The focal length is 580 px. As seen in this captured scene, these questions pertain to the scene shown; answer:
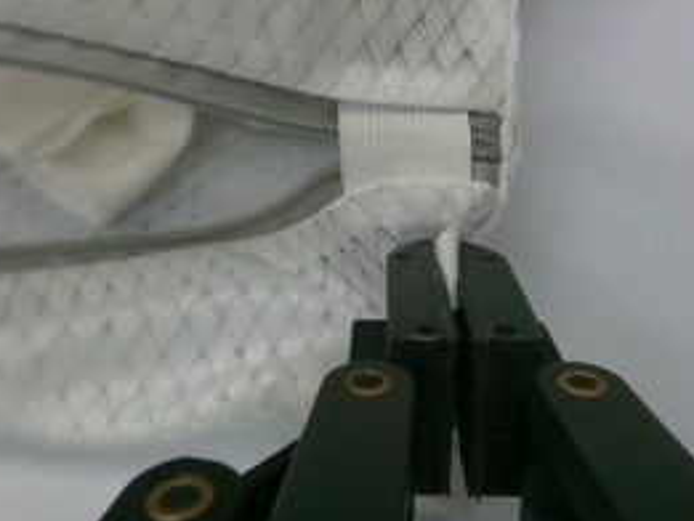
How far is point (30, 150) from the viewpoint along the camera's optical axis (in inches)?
6.51

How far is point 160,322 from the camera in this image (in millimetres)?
155

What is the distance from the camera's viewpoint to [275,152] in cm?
16.3

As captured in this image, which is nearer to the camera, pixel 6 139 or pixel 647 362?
pixel 647 362

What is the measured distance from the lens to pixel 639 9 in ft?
0.54

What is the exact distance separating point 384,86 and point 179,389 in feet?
0.31

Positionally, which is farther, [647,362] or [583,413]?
[647,362]

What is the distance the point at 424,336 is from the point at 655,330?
0.316 ft

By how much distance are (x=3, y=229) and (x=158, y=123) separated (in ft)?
0.19

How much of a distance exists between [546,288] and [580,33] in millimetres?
79

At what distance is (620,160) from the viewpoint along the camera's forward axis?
15.7 cm

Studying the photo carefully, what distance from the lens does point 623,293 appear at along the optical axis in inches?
5.86

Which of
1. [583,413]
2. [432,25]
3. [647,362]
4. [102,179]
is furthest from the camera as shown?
[102,179]

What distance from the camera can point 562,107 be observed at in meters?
0.16

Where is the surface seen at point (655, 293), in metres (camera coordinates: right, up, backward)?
(0.082, -0.009, -0.147)

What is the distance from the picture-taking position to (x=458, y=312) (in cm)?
9.1

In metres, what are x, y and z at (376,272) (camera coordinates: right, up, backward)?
(0.007, -0.003, -0.137)

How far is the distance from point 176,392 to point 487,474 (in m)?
0.10

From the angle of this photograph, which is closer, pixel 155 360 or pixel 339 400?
pixel 339 400

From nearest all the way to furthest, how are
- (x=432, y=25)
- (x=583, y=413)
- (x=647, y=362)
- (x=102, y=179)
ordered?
1. (x=583, y=413)
2. (x=432, y=25)
3. (x=647, y=362)
4. (x=102, y=179)

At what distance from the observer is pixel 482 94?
0.12 metres

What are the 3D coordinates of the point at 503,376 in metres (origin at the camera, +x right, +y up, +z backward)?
(0.021, -0.016, -0.077)

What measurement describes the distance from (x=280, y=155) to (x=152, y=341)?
0.198 ft
